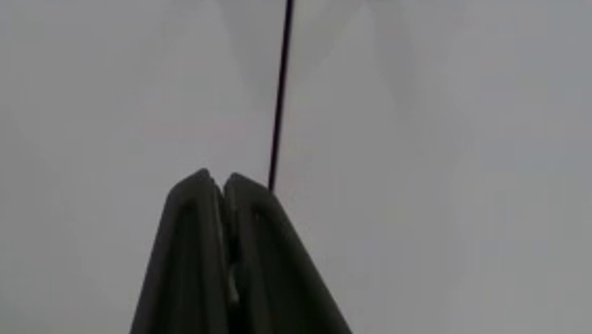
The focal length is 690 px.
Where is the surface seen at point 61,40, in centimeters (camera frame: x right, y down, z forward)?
(-12.1, -6.5, 34.7)

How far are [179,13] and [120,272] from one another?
192 mm

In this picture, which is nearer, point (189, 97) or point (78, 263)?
point (189, 97)

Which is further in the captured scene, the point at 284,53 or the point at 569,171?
the point at 569,171

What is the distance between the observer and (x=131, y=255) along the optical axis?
0.45 m

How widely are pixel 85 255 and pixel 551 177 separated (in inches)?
11.45

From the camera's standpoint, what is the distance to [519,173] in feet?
1.41

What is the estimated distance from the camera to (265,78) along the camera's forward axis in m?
0.37

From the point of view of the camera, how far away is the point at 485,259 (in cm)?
47.3

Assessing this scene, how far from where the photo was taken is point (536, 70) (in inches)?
15.20

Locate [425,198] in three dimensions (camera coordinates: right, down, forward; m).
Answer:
(0.076, 0.020, 0.434)

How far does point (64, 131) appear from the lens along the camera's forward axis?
1.250 feet

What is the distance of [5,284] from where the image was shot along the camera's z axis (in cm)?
45.4

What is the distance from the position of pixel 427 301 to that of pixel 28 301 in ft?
0.92

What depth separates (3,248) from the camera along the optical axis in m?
0.43

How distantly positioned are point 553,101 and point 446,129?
56 mm

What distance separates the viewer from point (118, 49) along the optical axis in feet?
1.16

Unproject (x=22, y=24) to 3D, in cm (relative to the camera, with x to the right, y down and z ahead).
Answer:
(-13.9, -7.3, 33.9)

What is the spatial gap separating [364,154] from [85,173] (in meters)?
0.16

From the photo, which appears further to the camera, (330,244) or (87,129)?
(330,244)

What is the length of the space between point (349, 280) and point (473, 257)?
0.08 meters
